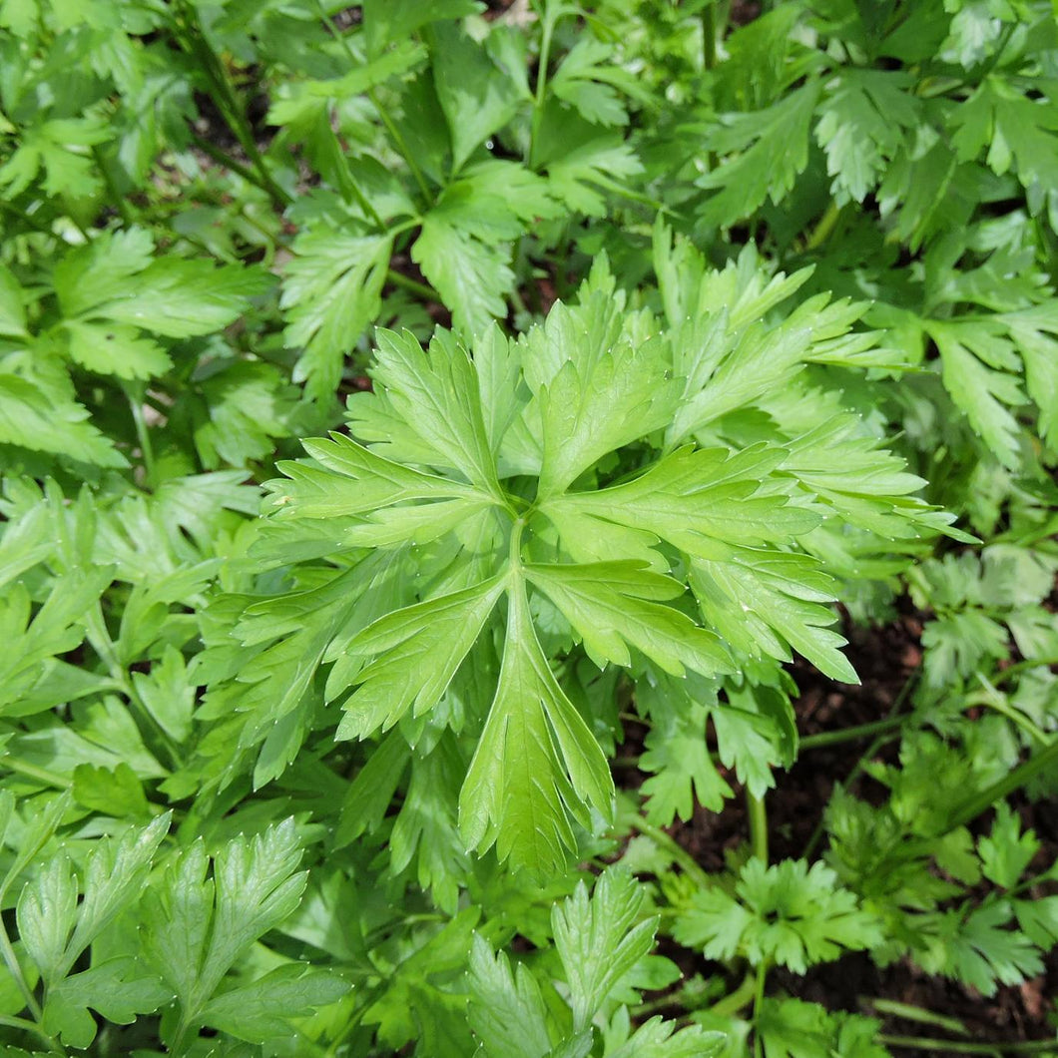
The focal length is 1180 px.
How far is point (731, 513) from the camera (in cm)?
19.5
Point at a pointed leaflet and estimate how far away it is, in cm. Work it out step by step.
Location: (531, 759)
Edge pixels: (516, 575), (535, 873)
Apparent size = sqrt((535 - 516)^2 + (873 - 575)^2) = 299 px
Actual size: about 5.0 cm
Distance = focal length * actual size / apparent size = 1180 * 5.0 / 299 = 19.7 cm
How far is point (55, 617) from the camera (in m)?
0.238
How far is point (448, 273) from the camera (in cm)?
28.1
